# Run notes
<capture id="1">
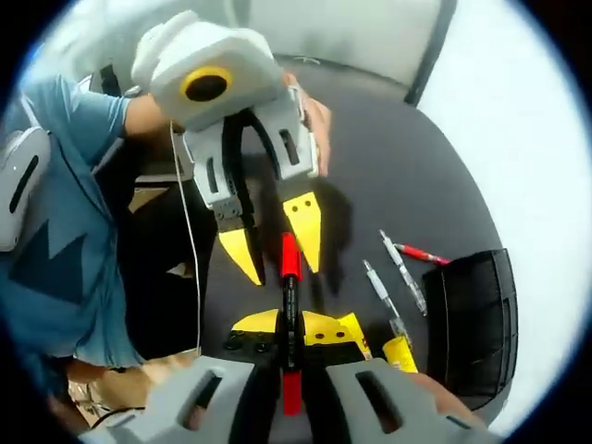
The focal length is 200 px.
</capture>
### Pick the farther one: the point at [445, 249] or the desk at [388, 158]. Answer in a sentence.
Of the pair the point at [445, 249] and the desk at [388, 158], the one farther out is the desk at [388, 158].

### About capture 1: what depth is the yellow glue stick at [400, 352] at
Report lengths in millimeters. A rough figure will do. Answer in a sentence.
Along the camera's viewing axis, the yellow glue stick at [400, 352] is 158 mm out.

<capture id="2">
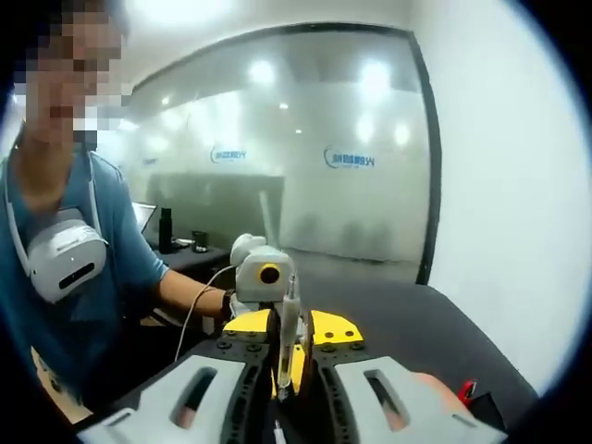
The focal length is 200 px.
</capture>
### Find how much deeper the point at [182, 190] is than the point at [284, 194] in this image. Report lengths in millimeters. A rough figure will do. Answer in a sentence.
The front-to-back separation from the point at [284, 194] back to the point at [182, 190] is 152 mm.

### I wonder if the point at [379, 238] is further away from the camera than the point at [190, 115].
no

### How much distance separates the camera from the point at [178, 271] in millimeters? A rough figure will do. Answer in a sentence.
Relative to the camera, the point at [178, 271] sits at a depth of 653 mm.

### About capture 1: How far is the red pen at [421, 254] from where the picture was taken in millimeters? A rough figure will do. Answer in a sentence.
Measured from the camera, the red pen at [421, 254] is 247 mm away.

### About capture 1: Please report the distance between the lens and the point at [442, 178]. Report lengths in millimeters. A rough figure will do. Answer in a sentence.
The z-distance from the camera to the point at [442, 178] is 378 mm.

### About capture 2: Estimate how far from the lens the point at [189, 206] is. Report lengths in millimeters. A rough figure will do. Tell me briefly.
The point at [189, 206] sits 1107 mm from the camera.

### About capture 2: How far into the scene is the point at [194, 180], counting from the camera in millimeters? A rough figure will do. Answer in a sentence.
The range from the camera to the point at [194, 180] is 1088 mm.

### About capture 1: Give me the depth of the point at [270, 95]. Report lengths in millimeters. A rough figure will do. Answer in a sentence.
The point at [270, 95] has a depth from the camera of 109 mm.

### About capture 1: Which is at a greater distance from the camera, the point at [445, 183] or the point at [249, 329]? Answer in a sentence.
When the point at [445, 183] and the point at [249, 329] are compared by camera distance, the farther is the point at [445, 183].

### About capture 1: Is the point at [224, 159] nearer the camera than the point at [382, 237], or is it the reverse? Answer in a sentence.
Weighing the point at [224, 159] against the point at [382, 237] for camera distance, the nearer is the point at [224, 159].

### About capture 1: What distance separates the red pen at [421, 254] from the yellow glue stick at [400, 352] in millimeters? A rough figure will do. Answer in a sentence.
Taking depth into account, the red pen at [421, 254] and the yellow glue stick at [400, 352] are 150 mm apart.

